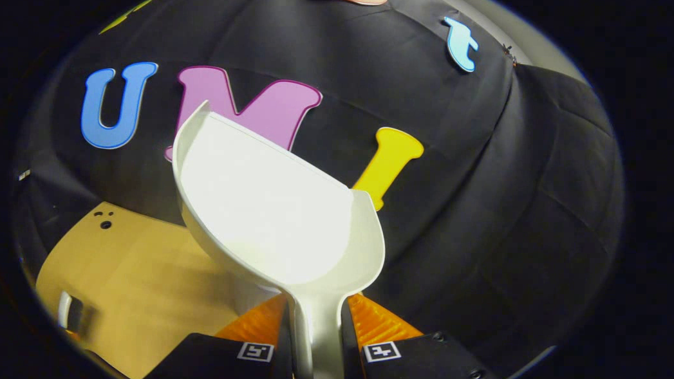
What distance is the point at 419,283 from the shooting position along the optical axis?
571mm

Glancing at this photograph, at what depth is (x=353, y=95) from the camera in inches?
12.57

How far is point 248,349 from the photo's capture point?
0.174 ft

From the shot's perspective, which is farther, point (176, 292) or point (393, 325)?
point (176, 292)

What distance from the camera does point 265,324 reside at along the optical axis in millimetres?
81

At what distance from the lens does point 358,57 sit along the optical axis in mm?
284

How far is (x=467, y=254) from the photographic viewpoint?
0.510 metres

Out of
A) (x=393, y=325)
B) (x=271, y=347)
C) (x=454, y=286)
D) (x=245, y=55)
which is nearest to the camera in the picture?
(x=271, y=347)

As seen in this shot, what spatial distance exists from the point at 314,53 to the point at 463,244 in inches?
25.80

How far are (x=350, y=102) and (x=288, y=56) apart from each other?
14.0 cm

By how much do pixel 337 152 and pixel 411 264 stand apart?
473 mm

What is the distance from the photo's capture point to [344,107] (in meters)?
0.327

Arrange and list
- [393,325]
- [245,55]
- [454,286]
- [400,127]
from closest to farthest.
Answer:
[393,325] < [245,55] < [400,127] < [454,286]

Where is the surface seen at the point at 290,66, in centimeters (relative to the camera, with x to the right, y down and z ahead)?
(-6.9, -22.9, 27.2)

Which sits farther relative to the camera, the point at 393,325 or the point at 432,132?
the point at 432,132

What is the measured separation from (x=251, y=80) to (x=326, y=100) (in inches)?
5.25

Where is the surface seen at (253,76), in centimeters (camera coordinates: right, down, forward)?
(-13.1, -21.4, 27.1)

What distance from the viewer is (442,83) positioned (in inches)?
13.26

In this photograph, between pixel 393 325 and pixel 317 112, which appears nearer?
pixel 393 325

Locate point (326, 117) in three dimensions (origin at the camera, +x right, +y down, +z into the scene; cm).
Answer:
(-1.5, -14.0, 33.1)

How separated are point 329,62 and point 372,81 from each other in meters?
0.083

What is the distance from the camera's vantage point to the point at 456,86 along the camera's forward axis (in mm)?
346

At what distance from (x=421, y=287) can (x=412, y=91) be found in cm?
63.7
